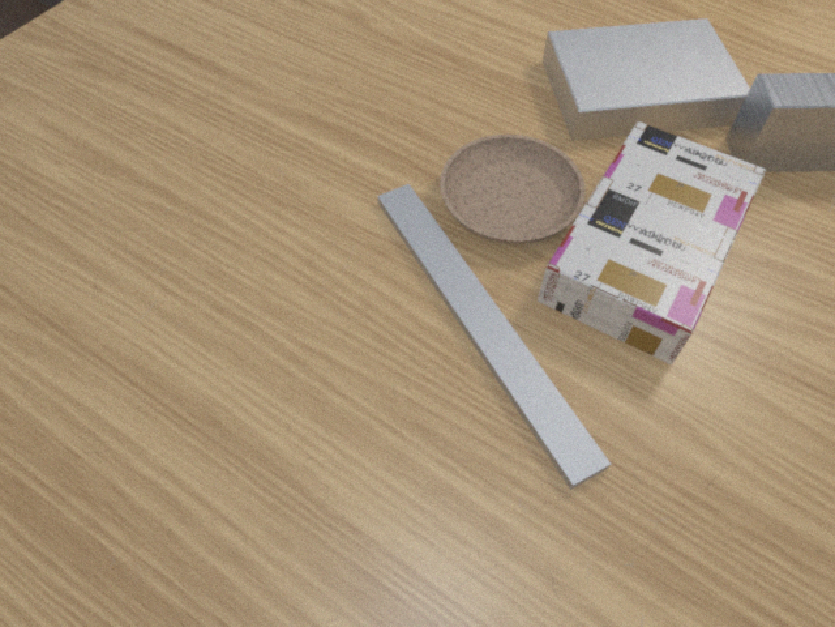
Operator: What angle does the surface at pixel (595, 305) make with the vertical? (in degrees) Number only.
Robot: 0
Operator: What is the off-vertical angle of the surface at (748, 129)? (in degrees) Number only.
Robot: 0
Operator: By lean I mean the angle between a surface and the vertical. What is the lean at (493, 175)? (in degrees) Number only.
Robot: 90
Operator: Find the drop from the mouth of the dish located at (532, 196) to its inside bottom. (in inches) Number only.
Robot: 0.4
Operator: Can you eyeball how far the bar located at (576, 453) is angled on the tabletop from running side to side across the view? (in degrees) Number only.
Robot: 62
